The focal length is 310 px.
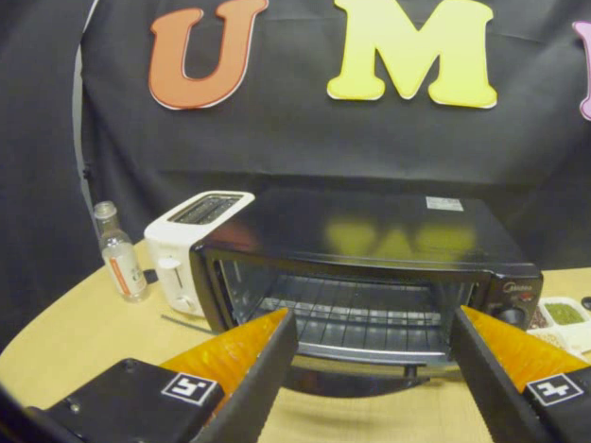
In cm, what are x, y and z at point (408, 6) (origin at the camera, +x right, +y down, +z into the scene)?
(20.2, -52.4, 45.2)

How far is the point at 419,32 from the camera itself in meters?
0.469

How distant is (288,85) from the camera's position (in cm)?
57.0

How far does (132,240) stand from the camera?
0.739 meters

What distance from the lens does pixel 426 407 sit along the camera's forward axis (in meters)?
0.266

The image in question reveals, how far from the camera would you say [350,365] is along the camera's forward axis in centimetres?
32.7

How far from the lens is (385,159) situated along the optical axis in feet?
1.873

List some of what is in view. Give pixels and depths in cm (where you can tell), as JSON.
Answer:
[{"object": "wire rack", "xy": [360, 319]}, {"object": "small dish", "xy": [568, 321], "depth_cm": 31.1}, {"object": "toaster oven", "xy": [365, 267], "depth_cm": 24.7}, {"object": "white toaster", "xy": [185, 248]}]

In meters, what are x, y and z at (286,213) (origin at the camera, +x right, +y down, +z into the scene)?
(-0.011, -0.010, 0.367)

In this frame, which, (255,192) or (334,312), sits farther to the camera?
(255,192)

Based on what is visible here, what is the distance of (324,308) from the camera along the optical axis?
41.0 cm

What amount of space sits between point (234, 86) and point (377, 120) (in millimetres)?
322

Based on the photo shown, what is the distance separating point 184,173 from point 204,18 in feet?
1.422

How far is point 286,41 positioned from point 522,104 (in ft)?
1.728

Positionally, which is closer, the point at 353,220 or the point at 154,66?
the point at 353,220

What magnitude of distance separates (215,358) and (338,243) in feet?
0.663

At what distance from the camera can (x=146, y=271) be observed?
0.578 m
